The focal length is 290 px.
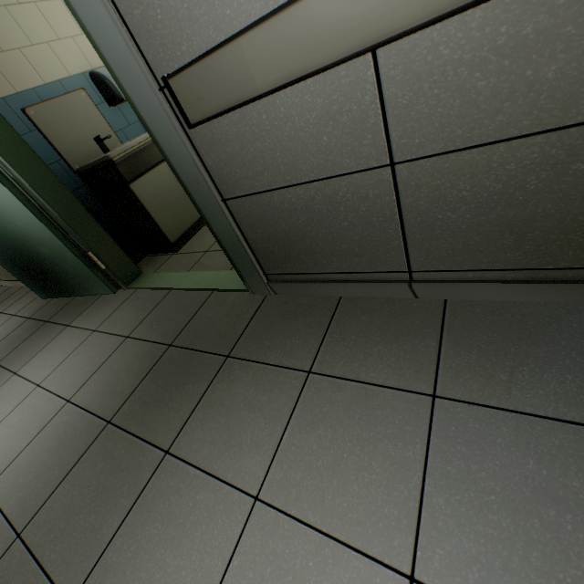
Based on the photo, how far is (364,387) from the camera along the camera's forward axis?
115 cm

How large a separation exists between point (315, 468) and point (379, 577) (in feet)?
1.03

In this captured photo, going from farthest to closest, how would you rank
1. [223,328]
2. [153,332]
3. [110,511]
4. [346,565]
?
[153,332], [223,328], [110,511], [346,565]

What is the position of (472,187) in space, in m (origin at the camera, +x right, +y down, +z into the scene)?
(0.59, -0.34, 0.96)

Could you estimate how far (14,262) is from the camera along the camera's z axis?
9.59 ft

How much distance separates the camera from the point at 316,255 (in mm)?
1462

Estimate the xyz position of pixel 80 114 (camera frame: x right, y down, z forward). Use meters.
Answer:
(-1.94, -1.63, 2.68)

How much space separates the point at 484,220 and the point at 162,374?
170cm

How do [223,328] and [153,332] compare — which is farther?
[153,332]

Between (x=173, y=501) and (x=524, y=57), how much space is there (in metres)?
1.74

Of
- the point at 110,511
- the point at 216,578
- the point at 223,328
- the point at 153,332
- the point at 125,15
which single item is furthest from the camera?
the point at 153,332

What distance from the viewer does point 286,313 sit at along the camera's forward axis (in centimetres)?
164

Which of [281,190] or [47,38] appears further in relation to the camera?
[47,38]

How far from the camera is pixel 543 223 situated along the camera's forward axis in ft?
3.11

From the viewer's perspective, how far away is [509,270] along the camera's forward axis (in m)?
1.11

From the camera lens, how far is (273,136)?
1110 mm

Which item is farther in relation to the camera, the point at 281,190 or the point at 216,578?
the point at 281,190

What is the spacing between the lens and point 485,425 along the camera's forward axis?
905 millimetres

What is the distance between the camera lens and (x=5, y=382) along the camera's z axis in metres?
2.30

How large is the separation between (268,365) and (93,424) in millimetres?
1033

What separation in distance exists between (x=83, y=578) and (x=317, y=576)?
86cm

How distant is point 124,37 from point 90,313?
7.59 ft

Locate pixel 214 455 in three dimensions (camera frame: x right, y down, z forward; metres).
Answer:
(-0.31, 0.66, 1.17)
